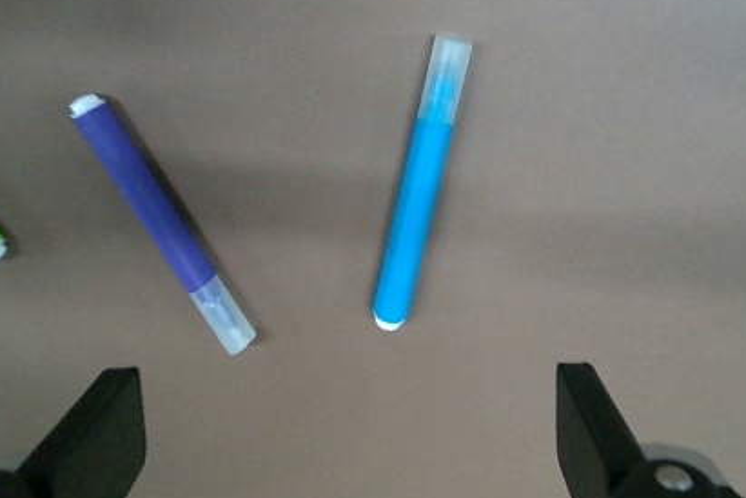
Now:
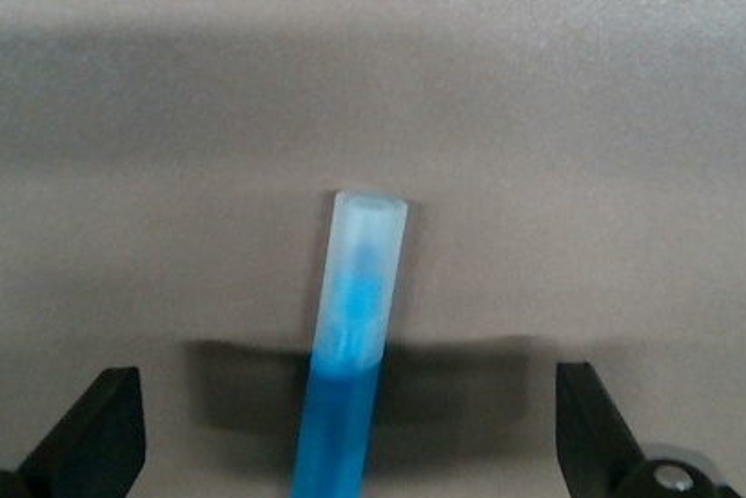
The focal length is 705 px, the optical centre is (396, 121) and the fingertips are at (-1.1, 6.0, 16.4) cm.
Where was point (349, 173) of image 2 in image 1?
[442, 25]
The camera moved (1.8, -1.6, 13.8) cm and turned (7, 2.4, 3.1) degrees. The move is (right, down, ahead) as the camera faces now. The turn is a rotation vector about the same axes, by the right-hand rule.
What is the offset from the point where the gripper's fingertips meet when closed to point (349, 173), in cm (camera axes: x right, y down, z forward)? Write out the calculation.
Same point in image 1: (442, 25)
Lens distortion: small
Without the rotation = (442, 25) rotated by (-7, -2.4, -3.1) degrees = (409, 110)
Parallax in y = 110 - 173 = -63 px
Pixels from centre = 110 - 121 = -11 px
Depth = (focal length · move down - pixels from centre · move ahead) / parallax = (705 · (-1.6) - (-11) · 13.8) / (-63) = (-1128 - (-151.8)) / (-63) = -976.2 / (-63) = 15.5 cm
Right of the camera = (x - centre x) · depth / focal length = (349 - 396) · 15.5 / 705 = -1.0 cm
Down from the camera = (y - centre y) · depth / focal length = (173 - 121) · 15.5 / 705 = 1.1 cm
Offset = (right, down, depth) - fingertips = (-1.0, 1.1, 15.5) - (-1.1, 6.0, 16.4) = (0.1, -4.9, -0.9) cm
Between the fingers? no
